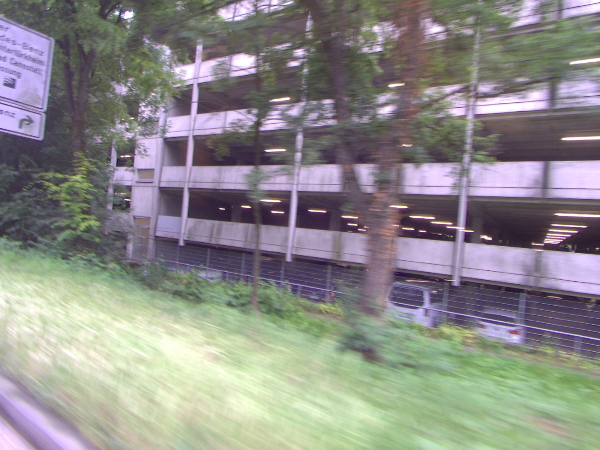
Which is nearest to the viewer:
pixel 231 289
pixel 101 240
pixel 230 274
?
pixel 101 240

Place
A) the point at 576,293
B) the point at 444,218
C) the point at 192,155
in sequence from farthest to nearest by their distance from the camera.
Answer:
the point at 444,218 → the point at 192,155 → the point at 576,293

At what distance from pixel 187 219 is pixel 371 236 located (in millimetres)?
17619

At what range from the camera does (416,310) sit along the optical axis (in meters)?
14.3

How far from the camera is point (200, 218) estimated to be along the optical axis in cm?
2091

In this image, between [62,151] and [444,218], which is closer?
[62,151]

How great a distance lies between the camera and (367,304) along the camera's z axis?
5325mm

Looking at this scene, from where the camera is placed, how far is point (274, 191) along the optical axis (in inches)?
718

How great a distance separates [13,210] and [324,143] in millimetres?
8609

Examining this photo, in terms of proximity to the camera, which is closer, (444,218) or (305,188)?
(305,188)

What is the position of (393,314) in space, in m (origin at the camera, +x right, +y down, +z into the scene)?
(3.72, 3.40, 14.37)

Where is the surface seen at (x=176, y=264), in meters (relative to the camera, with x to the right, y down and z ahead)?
(-7.10, 2.21, 21.85)

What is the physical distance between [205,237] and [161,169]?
5.58 m

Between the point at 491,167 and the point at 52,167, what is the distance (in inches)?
505

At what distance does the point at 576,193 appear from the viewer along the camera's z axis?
11.2 m

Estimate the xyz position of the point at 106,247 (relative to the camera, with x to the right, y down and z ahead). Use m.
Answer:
(-5.13, 0.58, 10.19)

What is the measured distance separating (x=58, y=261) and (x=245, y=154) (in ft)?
57.3

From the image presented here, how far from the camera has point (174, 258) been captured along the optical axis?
2418cm

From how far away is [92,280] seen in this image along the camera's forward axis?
7.13 metres

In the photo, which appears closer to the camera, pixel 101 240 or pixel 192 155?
pixel 101 240

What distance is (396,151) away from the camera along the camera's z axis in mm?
5441

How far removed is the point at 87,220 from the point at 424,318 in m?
11.7

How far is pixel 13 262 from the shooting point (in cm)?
751
